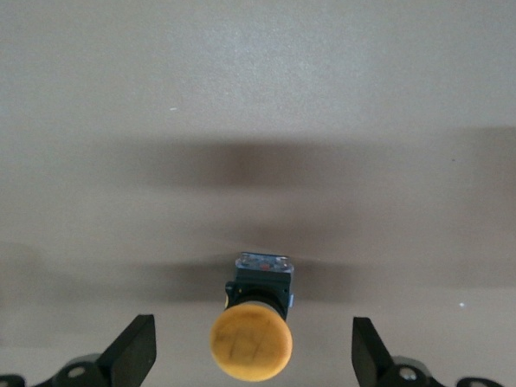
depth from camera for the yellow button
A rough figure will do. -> 0.15 m
